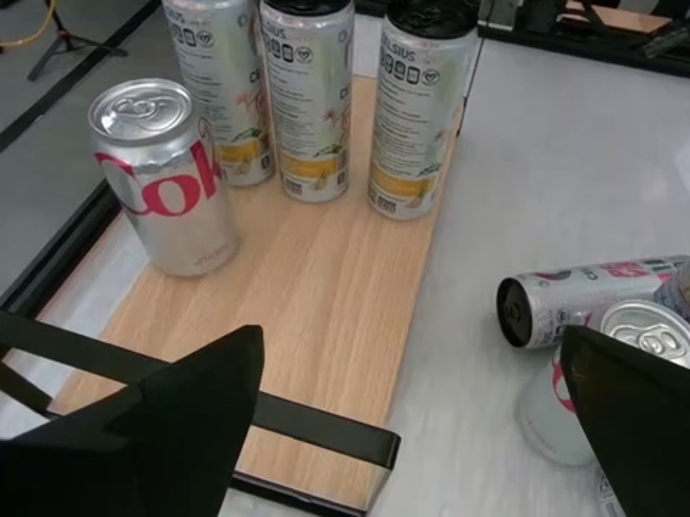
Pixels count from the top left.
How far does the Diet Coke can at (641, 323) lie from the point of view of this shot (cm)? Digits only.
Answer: 24.7
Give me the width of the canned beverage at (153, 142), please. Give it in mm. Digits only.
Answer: 61
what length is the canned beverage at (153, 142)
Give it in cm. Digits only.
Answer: 12.7
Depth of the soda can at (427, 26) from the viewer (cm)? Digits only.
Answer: 26.0
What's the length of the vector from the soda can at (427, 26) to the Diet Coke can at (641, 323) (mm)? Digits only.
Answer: 201
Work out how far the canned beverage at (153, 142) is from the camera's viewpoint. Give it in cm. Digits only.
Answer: 24.5
